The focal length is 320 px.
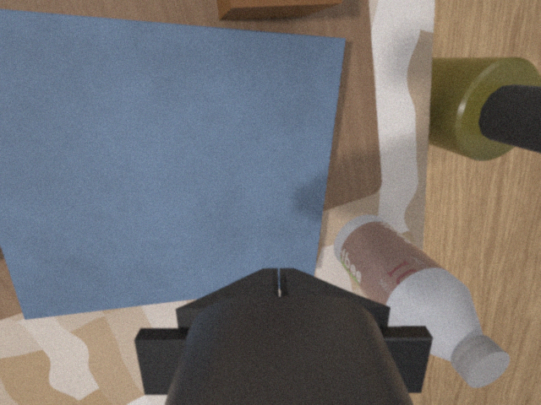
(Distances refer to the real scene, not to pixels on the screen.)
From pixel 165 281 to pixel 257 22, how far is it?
0.206 metres

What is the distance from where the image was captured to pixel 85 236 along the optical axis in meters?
0.225

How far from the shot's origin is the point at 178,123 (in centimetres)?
21.0

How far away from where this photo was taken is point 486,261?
68.81 inches

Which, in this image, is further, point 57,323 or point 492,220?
point 492,220

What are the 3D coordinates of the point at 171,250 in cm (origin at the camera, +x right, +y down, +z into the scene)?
(-7.6, 3.7, 24.6)

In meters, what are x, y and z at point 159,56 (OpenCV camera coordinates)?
(-0.067, -0.088, 0.192)

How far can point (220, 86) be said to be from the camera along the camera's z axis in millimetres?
207

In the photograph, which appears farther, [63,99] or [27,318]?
[27,318]

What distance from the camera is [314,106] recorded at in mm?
228

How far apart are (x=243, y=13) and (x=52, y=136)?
0.138 meters

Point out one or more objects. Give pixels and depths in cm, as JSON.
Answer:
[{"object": "bottle", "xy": [419, 296], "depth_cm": 21.9}, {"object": "box", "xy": [157, 157], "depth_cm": 21.5}]

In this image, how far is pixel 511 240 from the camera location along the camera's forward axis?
1.727 meters

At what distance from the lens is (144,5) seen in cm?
20.4

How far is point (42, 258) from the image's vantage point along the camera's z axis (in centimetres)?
22.4

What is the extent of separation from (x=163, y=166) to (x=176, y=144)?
18mm

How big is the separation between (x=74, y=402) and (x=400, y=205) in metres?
0.383

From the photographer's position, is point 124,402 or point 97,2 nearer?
point 97,2
